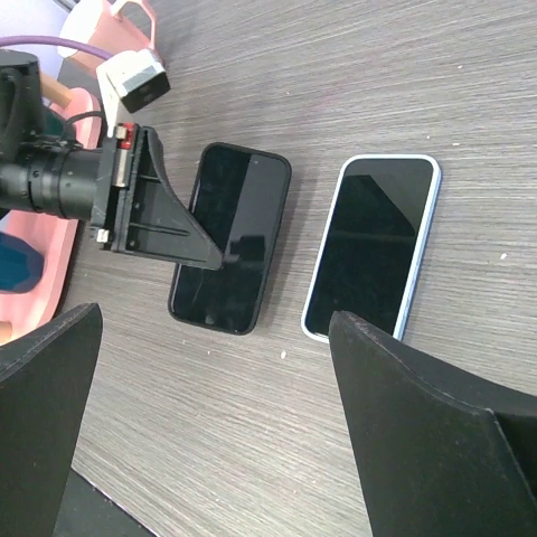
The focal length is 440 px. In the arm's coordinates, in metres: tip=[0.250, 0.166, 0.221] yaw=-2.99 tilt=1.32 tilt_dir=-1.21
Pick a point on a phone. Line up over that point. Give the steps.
Phone: pixel (387, 192)
Spot straight below the gripper: (404, 380)
Gap right in the image ≈ 0.011 m, ignoring height (the point only appears left of the landing spot because of the viewpoint)
Gap up in the image ≈ 0.135 m
Image right, in the arm's axes = (cos(yaw), sin(yaw)) = (cos(-2.99), sin(-2.99)) = (-0.989, -0.151)
Image up, in the arm's axes = (-sin(yaw), cos(yaw)) = (0.151, -0.989)
Move = gap right * image right + gap up * image up = 0.011 * (-0.989, -0.151) + 0.135 * (0.151, -0.989) = (0.010, -0.135) m
New position = tip + move = (0.250, 0.166) + (0.010, -0.135) = (0.260, 0.031) m
Distance to move = sqrt(0.010^2 + (-0.135)^2) = 0.135 m
Lined up already (within 0.02 m)? 0.135 >= 0.02, so no
